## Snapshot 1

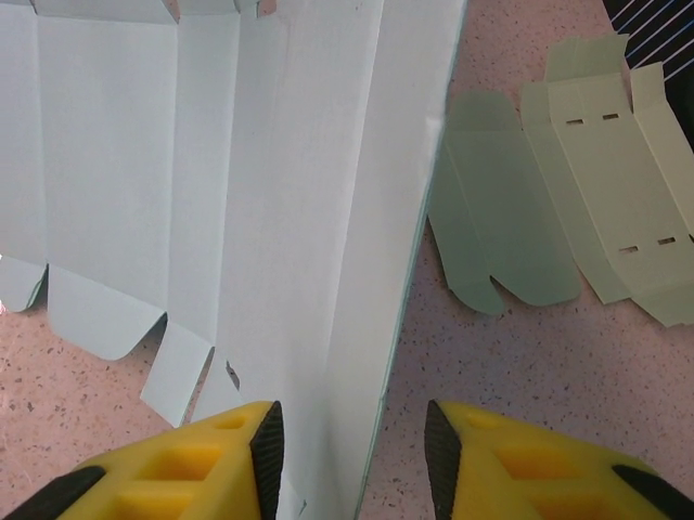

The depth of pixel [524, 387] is 34 cm.
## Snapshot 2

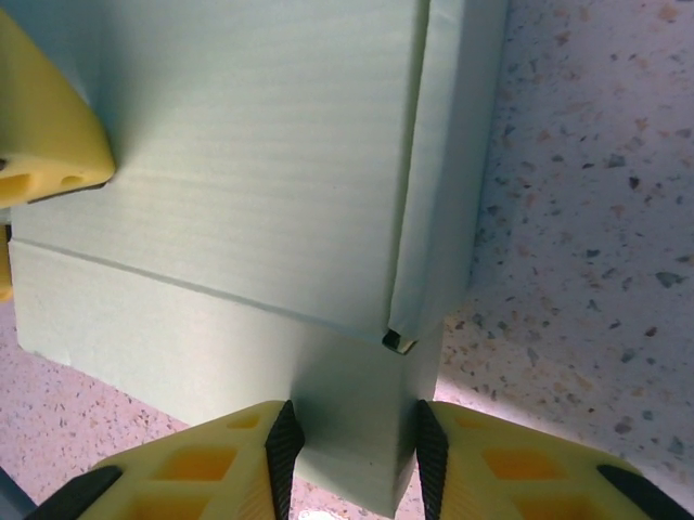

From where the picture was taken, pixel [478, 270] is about 11 cm away.
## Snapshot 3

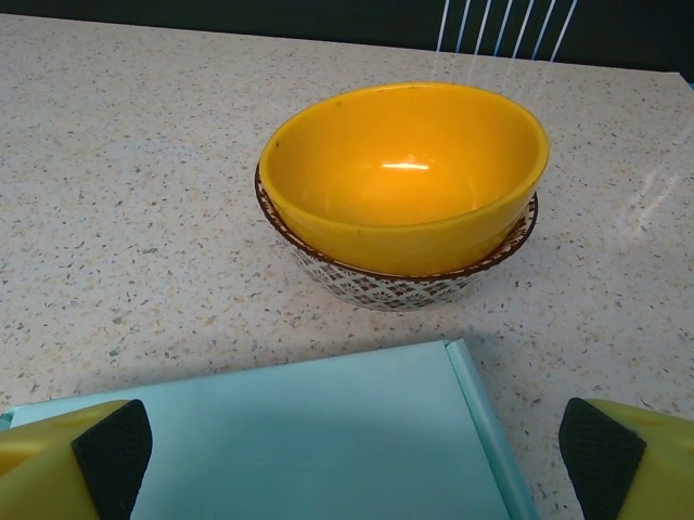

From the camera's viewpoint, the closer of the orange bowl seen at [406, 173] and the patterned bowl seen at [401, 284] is the patterned bowl.
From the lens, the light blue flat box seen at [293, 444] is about 13 cm away.
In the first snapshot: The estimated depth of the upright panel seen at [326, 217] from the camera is 11 cm.
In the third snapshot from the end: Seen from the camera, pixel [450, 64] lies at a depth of 6 cm.
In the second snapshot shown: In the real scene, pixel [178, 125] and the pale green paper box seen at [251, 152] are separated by 2 cm, point to point.
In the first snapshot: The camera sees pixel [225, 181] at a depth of 19 cm.
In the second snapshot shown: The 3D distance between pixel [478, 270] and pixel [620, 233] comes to 3 cm.
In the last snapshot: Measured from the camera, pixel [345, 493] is 12 cm away.
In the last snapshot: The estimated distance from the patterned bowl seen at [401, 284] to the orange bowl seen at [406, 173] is 8 cm.
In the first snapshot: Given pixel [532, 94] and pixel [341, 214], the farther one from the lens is pixel [532, 94].
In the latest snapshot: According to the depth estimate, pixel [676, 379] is 19 cm from the camera.
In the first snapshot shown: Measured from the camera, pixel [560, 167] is 42 cm away.
